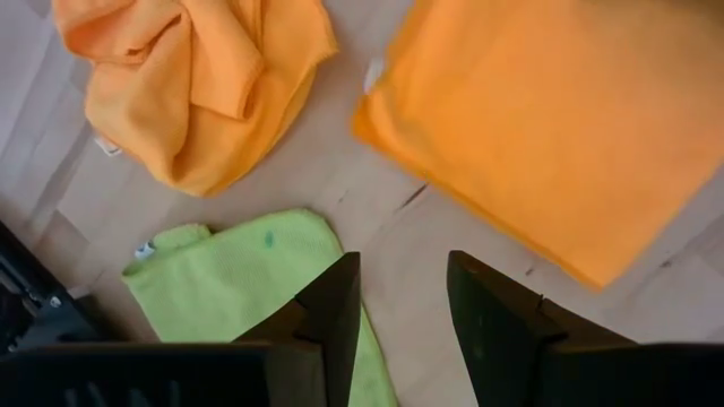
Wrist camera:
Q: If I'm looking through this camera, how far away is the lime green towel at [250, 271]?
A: around 27.7 centimeters
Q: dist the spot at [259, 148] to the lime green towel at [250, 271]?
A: around 9.3 centimeters
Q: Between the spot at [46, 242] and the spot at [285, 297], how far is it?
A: around 24.8 centimeters
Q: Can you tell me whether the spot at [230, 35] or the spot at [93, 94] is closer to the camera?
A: the spot at [230, 35]
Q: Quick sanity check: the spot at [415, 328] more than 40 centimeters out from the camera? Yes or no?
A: no
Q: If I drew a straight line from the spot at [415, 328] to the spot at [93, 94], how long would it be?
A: around 30.0 centimeters
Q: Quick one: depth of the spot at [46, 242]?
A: around 33.8 centimeters
